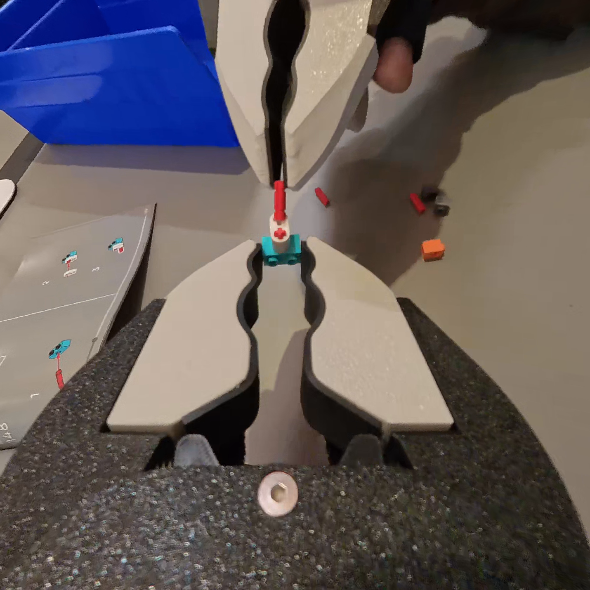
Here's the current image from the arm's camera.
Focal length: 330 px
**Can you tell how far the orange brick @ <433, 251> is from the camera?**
About 187 mm from the camera.

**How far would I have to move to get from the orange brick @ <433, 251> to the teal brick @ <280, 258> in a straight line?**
My estimate is 98 mm.

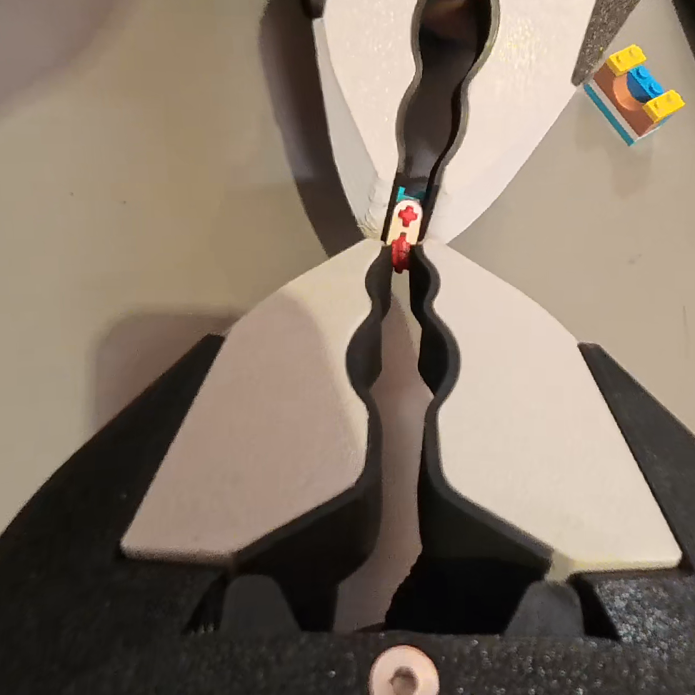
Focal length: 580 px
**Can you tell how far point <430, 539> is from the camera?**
About 80 mm from the camera.

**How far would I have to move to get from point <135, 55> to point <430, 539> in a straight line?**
My estimate is 194 mm.

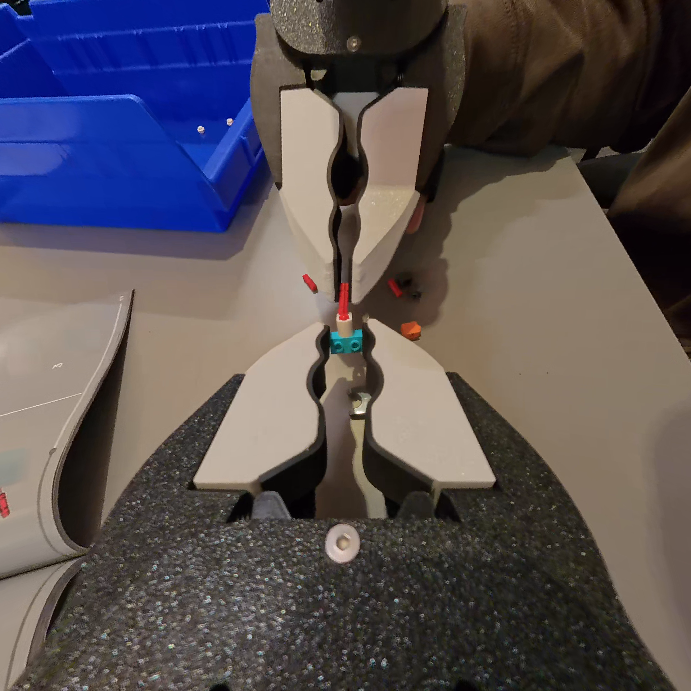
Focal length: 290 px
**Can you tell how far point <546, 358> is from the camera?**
About 172 mm from the camera.

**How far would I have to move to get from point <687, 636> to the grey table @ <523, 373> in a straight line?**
My estimate is 116 mm.

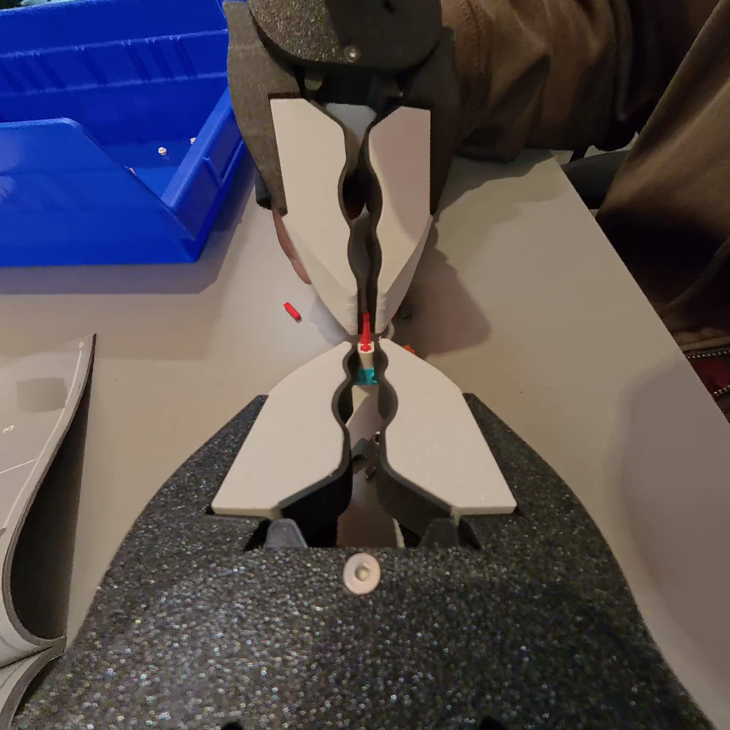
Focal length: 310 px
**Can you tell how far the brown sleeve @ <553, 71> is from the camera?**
About 217 mm from the camera.

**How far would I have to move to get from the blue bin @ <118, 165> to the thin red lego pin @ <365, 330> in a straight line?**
My estimate is 166 mm.

